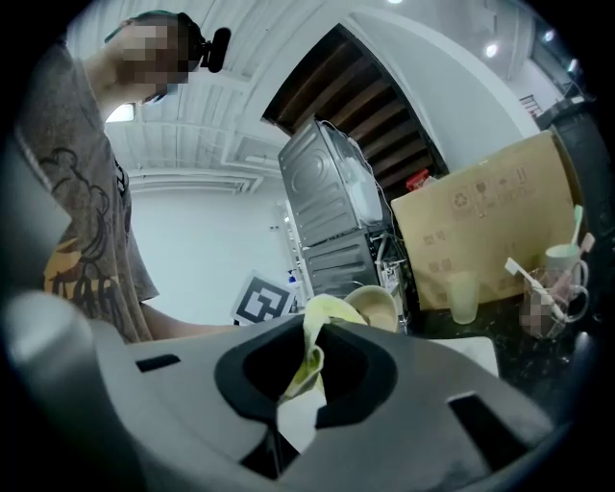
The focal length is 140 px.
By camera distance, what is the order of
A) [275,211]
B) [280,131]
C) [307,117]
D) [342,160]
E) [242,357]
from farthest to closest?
[275,211] → [280,131] → [307,117] → [342,160] → [242,357]

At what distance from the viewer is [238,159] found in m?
1.82

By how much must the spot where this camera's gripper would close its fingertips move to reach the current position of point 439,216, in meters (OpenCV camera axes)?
(0.323, -0.117, 0.171)

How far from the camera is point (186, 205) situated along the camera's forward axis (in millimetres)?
1765

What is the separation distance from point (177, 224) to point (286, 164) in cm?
184.2

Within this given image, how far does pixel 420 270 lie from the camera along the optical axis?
1.096 feet

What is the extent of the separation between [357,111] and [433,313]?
1782 millimetres

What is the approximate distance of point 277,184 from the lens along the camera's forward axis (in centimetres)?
284.9

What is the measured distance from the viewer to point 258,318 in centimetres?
15.4

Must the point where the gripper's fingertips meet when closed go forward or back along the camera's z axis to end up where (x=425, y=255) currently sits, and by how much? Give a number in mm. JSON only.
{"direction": "forward", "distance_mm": 213}

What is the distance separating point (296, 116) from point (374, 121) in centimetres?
87.3

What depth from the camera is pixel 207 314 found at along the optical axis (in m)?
1.63

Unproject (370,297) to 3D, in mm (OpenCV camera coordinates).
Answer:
(97, 86, 210)

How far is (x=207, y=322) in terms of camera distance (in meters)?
1.60

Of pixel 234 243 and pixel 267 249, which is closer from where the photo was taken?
pixel 234 243

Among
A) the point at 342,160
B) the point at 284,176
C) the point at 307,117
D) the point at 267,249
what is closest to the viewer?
the point at 342,160

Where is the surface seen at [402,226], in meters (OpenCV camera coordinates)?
(0.252, -0.046, 0.351)

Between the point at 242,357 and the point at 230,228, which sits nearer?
the point at 242,357

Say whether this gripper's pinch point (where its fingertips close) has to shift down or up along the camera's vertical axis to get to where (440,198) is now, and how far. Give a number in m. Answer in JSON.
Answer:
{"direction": "up", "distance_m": 0.160}

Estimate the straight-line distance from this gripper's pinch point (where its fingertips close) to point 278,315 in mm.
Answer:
69

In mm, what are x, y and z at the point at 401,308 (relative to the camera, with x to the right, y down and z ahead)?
(236, 168, 315)

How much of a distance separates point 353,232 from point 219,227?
2061 mm

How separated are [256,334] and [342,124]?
1.88 m

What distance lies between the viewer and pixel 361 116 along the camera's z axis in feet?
4.01

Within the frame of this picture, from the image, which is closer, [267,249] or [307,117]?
[307,117]

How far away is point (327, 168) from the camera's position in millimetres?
784

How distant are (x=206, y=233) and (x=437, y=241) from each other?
2424 mm
